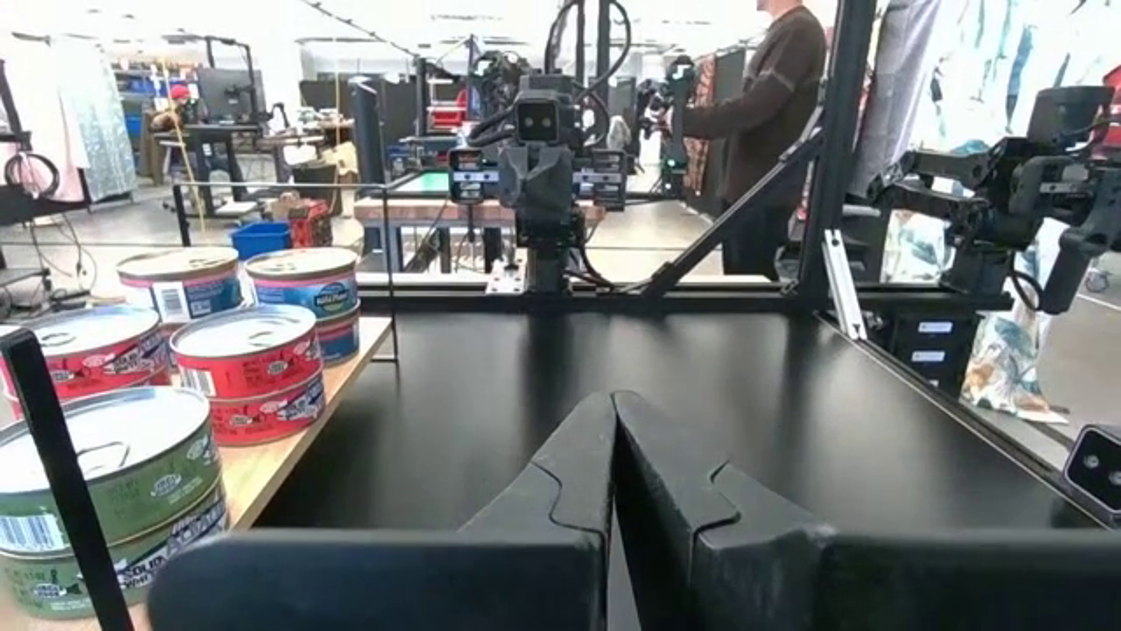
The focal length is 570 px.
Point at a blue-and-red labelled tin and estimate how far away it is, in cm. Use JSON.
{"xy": [263, 419], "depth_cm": 35.5}
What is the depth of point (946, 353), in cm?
76.1
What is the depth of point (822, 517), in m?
0.36
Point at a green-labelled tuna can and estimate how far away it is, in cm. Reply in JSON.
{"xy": [142, 437], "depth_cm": 24.2}
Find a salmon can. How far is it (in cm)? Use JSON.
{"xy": [247, 349], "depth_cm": 34.3}
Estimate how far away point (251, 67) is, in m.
3.72
